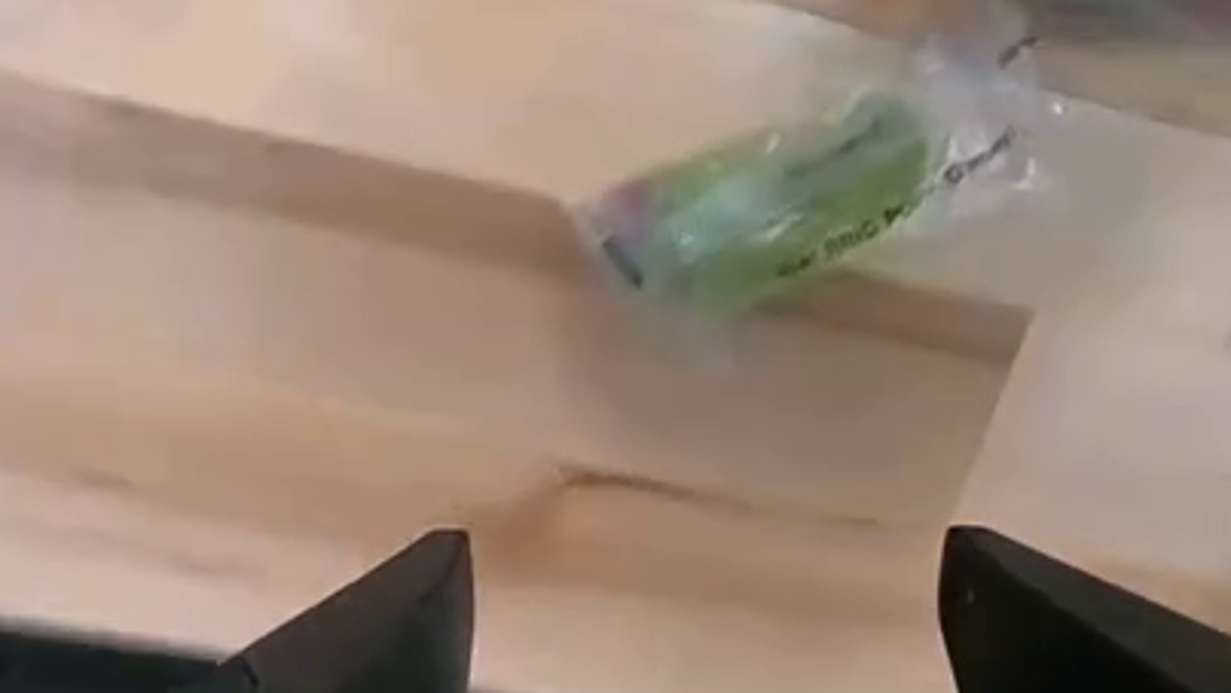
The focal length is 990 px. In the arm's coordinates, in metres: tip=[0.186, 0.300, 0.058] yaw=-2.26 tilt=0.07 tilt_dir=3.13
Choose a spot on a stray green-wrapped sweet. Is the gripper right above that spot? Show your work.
Stray green-wrapped sweet: pixel (725, 227)
Going straight down, the gripper lands at: (673, 353)
Gap right in the image ~ 0.008 m
Gap up in the image ~ 0.022 m
Image right, in the arm's axes = (cos(yaw), sin(yaw)) = (cos(-2.26), sin(-2.26)) = (-0.636, -0.772)
Image up, in the arm's axes = (-sin(yaw), cos(yaw)) = (0.772, -0.636)
Move = gap right * image right + gap up * image up = 0.008 * (-0.636, -0.772) + 0.022 * (0.772, -0.636) = (0.012, -0.020) m
New position = tip + move = (0.186, 0.300) + (0.012, -0.020) = (0.198, 0.280) m
Distance to move = sqrt(0.012**2 + (-0.020)**2) = 0.023 m
Lined up (within 0.02 m)? 0.023 >= 0.02, so no
